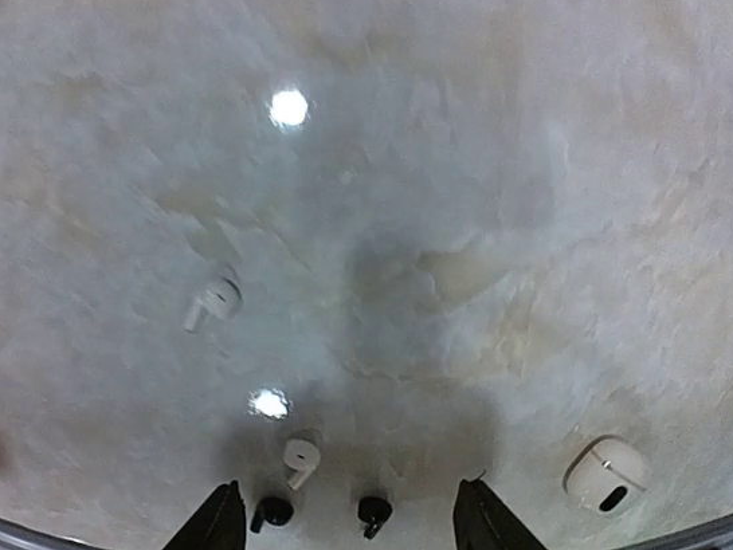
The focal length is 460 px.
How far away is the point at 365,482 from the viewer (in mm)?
222

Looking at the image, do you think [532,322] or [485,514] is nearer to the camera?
[485,514]

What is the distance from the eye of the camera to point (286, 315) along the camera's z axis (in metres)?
0.202

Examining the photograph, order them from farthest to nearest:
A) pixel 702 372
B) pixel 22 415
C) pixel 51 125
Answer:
pixel 702 372
pixel 22 415
pixel 51 125

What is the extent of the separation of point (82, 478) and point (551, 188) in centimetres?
29.7

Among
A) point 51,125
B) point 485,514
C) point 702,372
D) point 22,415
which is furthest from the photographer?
point 702,372

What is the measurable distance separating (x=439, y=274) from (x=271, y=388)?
9.4cm

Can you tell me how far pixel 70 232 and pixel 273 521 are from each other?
0.585 ft

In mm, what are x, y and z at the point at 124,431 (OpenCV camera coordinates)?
(-127, 83, 208)

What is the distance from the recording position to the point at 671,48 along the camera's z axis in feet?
0.626

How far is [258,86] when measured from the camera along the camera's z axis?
183 mm

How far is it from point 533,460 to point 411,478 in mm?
69

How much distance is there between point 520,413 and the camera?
0.221m

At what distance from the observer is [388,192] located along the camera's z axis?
0.195m

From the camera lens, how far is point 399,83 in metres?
0.187

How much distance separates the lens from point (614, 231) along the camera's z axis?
20.7 centimetres

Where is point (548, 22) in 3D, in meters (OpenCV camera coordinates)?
(0.089, -0.121, 0.185)

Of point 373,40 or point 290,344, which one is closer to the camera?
point 373,40

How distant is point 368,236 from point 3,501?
298 millimetres

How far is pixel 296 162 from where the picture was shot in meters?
0.190

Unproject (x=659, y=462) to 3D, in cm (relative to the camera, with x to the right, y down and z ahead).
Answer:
(19.2, 12.1, 23.9)

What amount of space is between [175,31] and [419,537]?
0.957 ft
